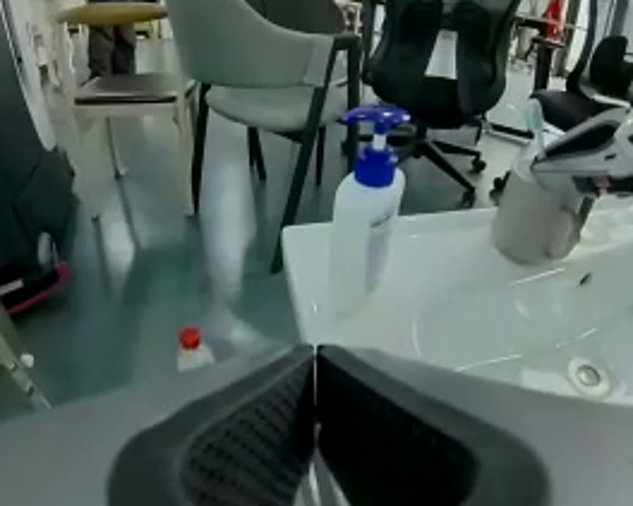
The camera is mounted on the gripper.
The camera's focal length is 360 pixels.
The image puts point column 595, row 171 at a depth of 25 centimetres.
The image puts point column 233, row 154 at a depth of 161 centimetres.
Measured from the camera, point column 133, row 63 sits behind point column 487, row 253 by 215 centimetres.
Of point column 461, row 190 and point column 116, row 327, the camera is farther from point column 461, row 190.
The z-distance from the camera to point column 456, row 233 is 41 centimetres.
